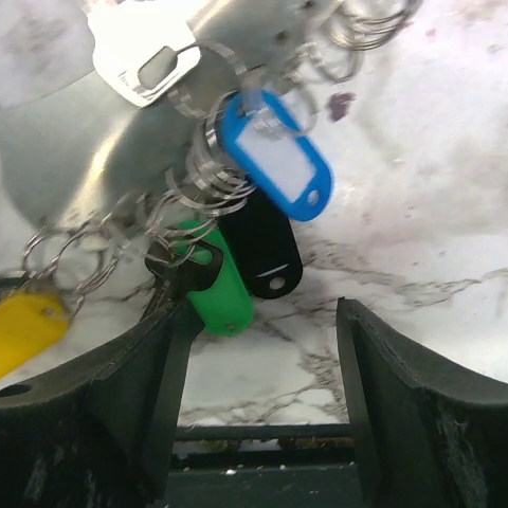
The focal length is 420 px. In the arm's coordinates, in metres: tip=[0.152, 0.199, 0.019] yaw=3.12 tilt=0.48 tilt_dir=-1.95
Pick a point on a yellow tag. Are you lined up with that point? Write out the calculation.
Yellow tag: pixel (28, 322)
Where the gripper would land: (263, 303)
Error right in the image ~ -0.081 m
Error up in the image ~ 0.003 m
Image right, in the arm's axes = (cos(yaw), sin(yaw)) = (cos(3.12), sin(3.12)) = (-1.000, 0.022)
Image up, in the arm's axes = (-sin(yaw), cos(yaw)) = (-0.022, -1.000)
Move = error right * image right + error up * image up = -0.081 * (-1.000, 0.022) + 0.003 * (-0.022, -1.000) = (0.081, -0.005) m
Goal = tip + move = (0.152, 0.199) + (0.081, -0.005) = (0.233, 0.194) m
Length of the move = sqrt(0.081**2 + (-0.005)**2) = 0.081 m
Lined up (within 0.02 m)? 0.081 >= 0.02, so no
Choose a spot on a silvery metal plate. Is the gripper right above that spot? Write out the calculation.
Silvery metal plate: pixel (77, 147)
Where the gripper would land: (263, 303)
Error right in the image ~ -0.053 m
Error up in the image ~ 0.060 m
Image right, in the arm's axes = (cos(yaw), sin(yaw)) = (cos(3.12), sin(3.12)) = (-1.000, 0.022)
Image up, in the arm's axes = (-sin(yaw), cos(yaw)) = (-0.022, -1.000)
Move = error right * image right + error up * image up = -0.053 * (-1.000, 0.022) + 0.060 * (-0.022, -1.000) = (0.052, -0.061) m
Goal = tip + move = (0.152, 0.199) + (0.052, -0.061) = (0.204, 0.138) m
Length of the move = sqrt(0.052**2 + (-0.061)**2) = 0.080 m
Lined up (within 0.02 m)? 0.080 >= 0.02, so no
